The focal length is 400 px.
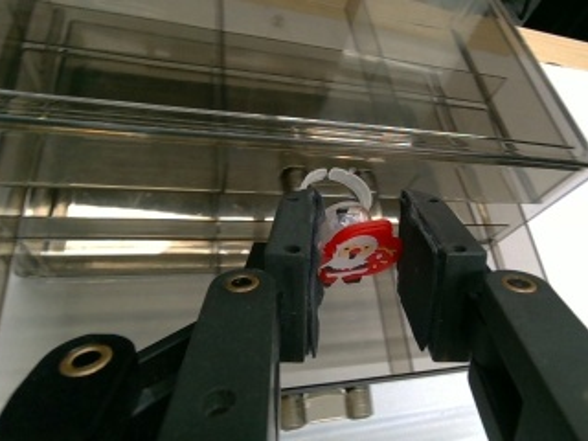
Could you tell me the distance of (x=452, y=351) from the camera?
0.083m

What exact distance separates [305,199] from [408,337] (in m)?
0.136

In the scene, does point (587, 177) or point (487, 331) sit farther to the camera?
point (587, 177)

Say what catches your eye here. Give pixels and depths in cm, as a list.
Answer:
- clasped Santa charm [359,252]: 10.1 cm

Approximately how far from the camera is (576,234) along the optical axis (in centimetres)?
27.8

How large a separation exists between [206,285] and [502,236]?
0.154 meters

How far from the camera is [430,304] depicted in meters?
0.081

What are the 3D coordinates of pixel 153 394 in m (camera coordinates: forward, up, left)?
(0.067, -0.028, 0.023)

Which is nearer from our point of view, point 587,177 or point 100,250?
point 587,177

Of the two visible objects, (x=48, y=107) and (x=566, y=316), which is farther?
(x=48, y=107)

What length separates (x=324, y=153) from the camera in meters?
0.131

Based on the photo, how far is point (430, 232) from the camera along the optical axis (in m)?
0.085

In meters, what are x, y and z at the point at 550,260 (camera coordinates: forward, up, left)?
(0.258, -0.027, -0.177)

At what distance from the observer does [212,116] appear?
4.81 inches

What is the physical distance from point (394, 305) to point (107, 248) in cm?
14.8

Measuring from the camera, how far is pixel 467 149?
0.142 metres

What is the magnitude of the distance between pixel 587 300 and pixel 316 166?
23.3cm

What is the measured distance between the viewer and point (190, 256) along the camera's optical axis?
0.205 metres
